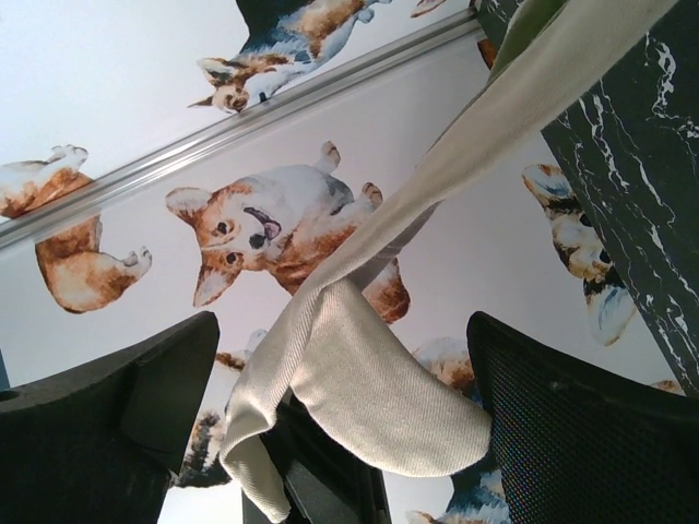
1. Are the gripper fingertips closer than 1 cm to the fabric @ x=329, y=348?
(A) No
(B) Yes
(A)
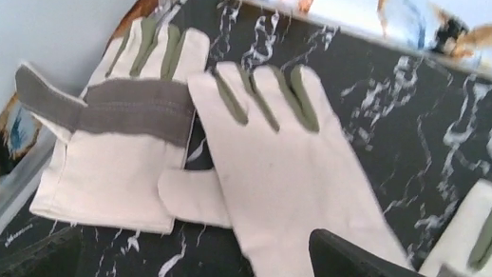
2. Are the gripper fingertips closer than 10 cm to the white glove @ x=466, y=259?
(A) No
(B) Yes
(A)
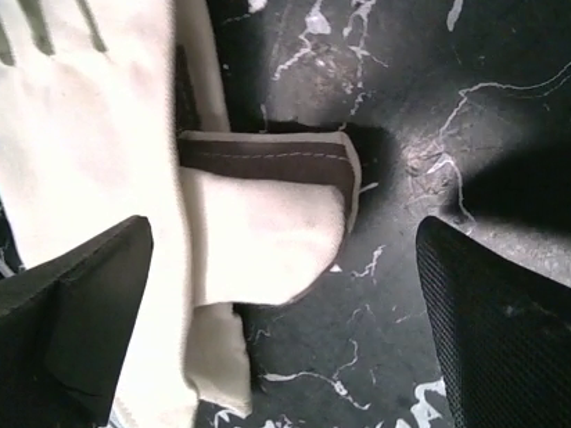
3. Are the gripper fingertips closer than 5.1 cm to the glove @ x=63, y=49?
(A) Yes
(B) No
(B)
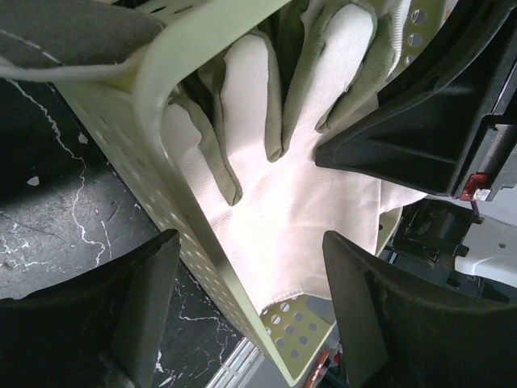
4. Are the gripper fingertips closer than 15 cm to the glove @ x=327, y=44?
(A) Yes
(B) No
(A)
